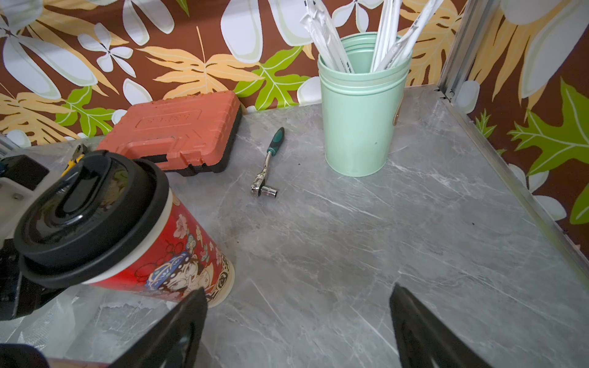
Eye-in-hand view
### Find the distance between the surface at x=152, y=269 and the camera. Answer in mm.
149 mm.

### How do the surface at x=123, y=97 and the surface at x=299, y=15 compare, which is closer to the camera?
The surface at x=299, y=15.

### What's the camera's distance to the surface at x=483, y=140 in mm?
392 mm.

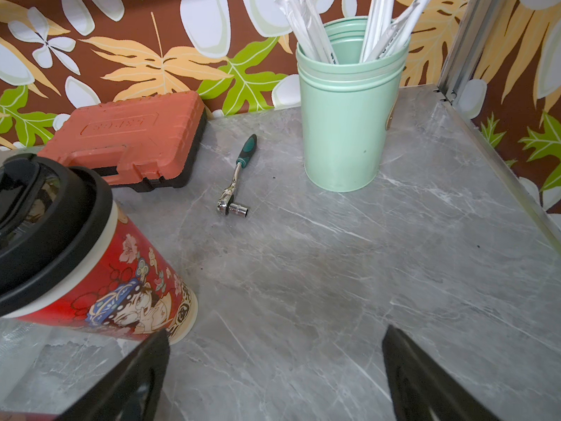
### Find the distance between the surface at x=417, y=107 and the camera. Answer in mm.
411 mm.

### How do the surface at x=175, y=103 and the surface at x=147, y=167 compare, which is closer to the camera?
The surface at x=147, y=167.

### What's the camera's distance to the surface at x=40, y=338 in mm?
261 mm.

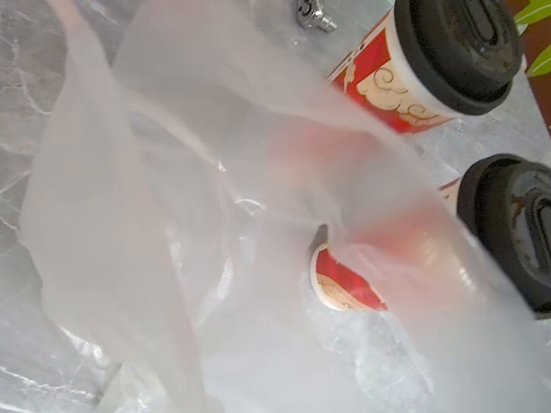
### Find the distance between the surface at x=301, y=43 and the camera. Answer in mm.
455 mm.

### How do the surface at x=285, y=311 and the surface at x=491, y=51 compare, which is closer to the camera?
The surface at x=491, y=51.

### What's the camera's distance to the surface at x=482, y=56 in mm?
261 mm.

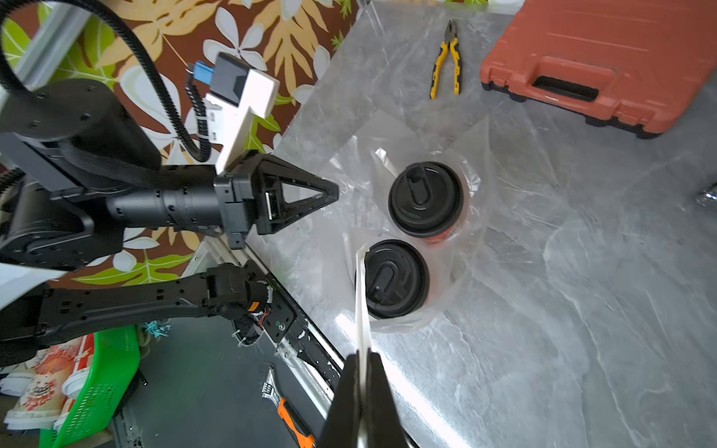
### Find the distance between the surface at x=431, y=373 and the camera. Answer in mm.
408 mm.

### How do the surface at x=343, y=75 and the surface at x=145, y=155 compare, which is closer to the camera?
The surface at x=145, y=155.

### What's the camera's distance to the surface at x=449, y=215 in mm?
288 mm.

